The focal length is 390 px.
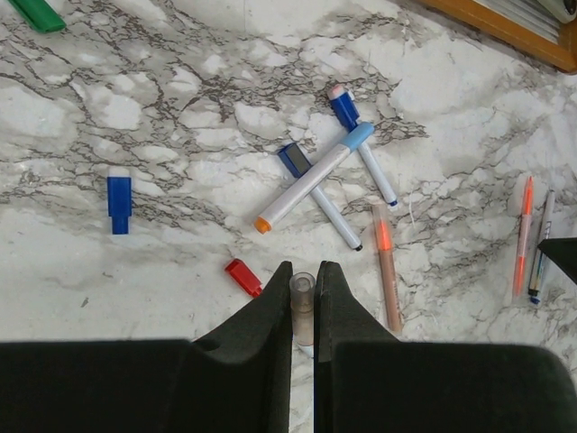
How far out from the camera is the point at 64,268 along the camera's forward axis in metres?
0.241

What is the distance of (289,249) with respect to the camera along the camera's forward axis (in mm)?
302

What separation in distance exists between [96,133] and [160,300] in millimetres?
111

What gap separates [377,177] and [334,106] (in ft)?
0.226

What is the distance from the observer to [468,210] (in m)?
0.385

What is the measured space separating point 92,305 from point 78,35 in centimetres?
15.9

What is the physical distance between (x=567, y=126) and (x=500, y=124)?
0.134 meters

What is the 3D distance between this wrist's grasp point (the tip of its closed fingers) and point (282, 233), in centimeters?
15.1

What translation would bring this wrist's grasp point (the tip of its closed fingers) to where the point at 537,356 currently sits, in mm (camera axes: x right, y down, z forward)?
(13, -8, -118)

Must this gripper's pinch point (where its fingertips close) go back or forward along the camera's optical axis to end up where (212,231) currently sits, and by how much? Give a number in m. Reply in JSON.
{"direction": "forward", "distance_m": 0.128}

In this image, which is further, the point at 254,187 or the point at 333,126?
the point at 333,126

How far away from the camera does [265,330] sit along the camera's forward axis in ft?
0.271

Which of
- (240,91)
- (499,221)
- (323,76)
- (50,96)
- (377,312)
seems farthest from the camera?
(499,221)

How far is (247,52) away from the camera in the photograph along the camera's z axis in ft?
0.925

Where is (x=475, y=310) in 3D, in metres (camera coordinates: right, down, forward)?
(0.200, 0.101, 0.396)

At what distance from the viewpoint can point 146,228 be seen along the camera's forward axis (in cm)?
25.9

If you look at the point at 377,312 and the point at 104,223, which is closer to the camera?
the point at 104,223

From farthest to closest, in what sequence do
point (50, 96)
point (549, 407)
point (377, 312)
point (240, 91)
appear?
1. point (377, 312)
2. point (240, 91)
3. point (50, 96)
4. point (549, 407)

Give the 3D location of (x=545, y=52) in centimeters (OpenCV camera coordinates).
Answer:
(27.5, -17.6, 39.1)

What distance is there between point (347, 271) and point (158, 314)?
148 millimetres

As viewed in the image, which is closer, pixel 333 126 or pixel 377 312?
pixel 333 126

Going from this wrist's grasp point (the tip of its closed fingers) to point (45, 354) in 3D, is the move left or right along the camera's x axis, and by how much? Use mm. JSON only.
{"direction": "left", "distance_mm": 29}

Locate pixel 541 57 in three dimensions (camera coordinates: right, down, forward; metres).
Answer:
(0.276, -0.174, 0.400)

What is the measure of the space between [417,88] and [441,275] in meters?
0.180

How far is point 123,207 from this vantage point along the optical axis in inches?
9.55

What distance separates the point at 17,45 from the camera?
229mm

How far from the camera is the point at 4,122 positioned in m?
0.228
